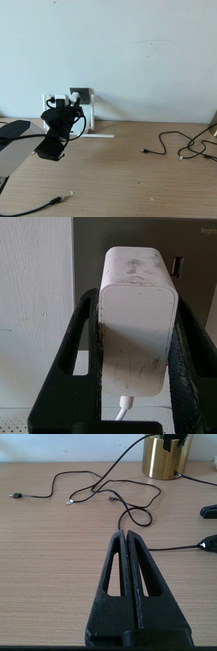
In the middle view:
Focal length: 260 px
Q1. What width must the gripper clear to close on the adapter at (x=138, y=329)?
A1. 1.1 inches

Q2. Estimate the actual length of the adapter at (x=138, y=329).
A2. 2.7 inches

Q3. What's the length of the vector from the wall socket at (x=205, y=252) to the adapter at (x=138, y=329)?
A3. 2.9 inches

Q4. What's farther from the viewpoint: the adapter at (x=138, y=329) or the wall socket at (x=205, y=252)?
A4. The wall socket

